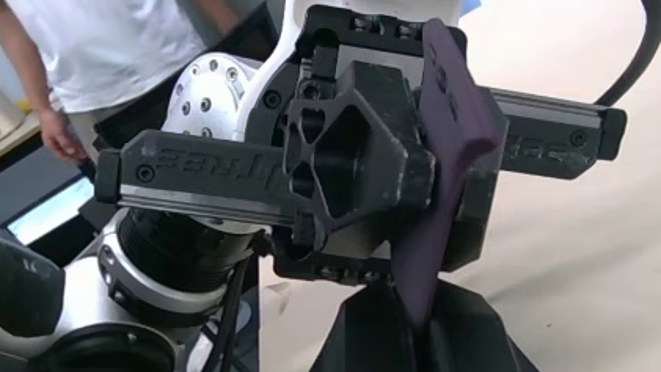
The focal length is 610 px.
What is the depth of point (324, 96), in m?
0.133
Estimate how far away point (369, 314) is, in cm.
8.3
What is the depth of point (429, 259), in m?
0.079
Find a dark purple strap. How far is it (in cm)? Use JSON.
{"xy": [457, 120], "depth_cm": 7.4}
